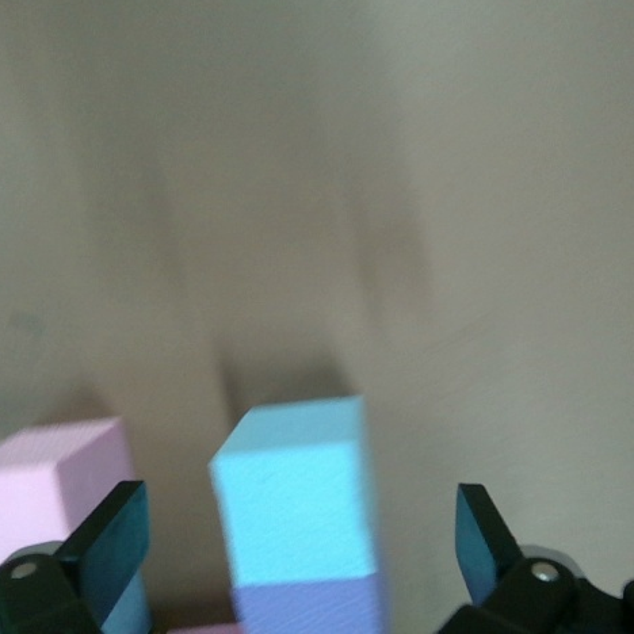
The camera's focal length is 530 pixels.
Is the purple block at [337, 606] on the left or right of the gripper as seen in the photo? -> right
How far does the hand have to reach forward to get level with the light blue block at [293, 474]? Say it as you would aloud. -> four centimetres
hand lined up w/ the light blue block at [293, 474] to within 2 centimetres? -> yes
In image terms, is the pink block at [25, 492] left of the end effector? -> yes
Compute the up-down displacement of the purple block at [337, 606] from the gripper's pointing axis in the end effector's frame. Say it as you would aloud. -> six centimetres down
